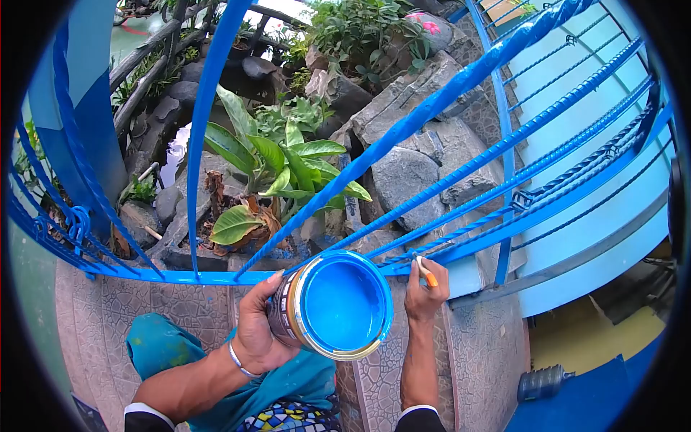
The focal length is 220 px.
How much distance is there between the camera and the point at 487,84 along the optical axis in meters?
0.924

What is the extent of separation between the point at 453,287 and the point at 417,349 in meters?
0.366

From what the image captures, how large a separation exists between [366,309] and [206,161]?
52.54 inches

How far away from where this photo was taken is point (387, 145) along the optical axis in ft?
0.446

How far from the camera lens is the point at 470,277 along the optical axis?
62.7 centimetres

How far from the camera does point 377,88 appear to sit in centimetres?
121.6

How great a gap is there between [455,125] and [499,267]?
20.71 inches

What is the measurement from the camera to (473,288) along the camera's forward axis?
2.016 feet

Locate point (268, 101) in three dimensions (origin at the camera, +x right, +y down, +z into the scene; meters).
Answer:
(-1.075, -1.452, 2.582)

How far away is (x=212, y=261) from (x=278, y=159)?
0.488 m

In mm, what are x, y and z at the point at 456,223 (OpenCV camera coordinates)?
(356, 45, 667)

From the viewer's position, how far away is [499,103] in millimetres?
613

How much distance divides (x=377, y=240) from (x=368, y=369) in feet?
1.404

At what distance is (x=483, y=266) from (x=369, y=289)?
0.608m

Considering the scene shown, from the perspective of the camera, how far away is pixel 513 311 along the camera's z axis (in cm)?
116.3

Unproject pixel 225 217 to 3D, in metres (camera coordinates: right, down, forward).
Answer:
(-0.377, 0.025, 0.605)

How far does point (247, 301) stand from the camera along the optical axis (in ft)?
0.732

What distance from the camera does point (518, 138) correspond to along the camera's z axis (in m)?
0.147
